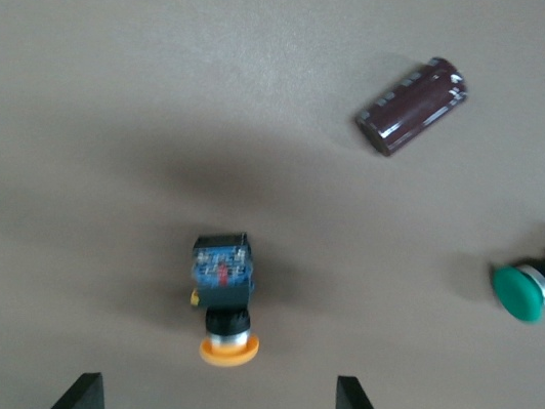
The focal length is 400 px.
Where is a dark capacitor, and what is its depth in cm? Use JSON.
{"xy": [432, 90], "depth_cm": 20.9}
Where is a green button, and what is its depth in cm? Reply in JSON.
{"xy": [518, 292], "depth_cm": 24.9}
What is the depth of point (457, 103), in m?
0.213
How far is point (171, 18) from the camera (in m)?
0.219
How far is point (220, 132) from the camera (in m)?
0.238
